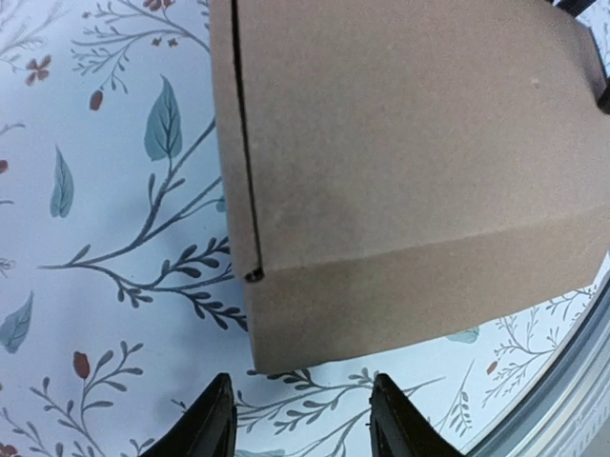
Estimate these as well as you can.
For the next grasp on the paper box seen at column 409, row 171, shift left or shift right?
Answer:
right
